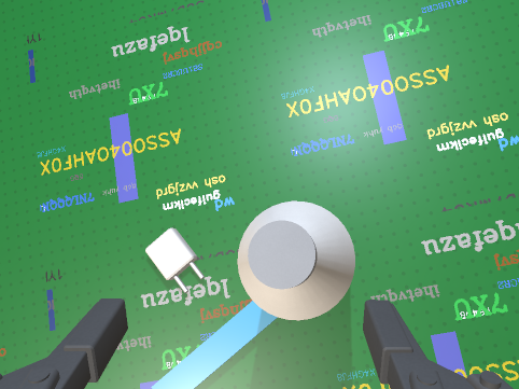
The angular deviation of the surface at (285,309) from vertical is 29°.
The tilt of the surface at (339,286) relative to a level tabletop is 62°.
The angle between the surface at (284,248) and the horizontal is 0°.
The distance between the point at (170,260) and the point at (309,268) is 22.7 cm.
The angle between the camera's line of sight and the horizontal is 75°.
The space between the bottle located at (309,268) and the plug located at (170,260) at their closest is 6.2 cm.
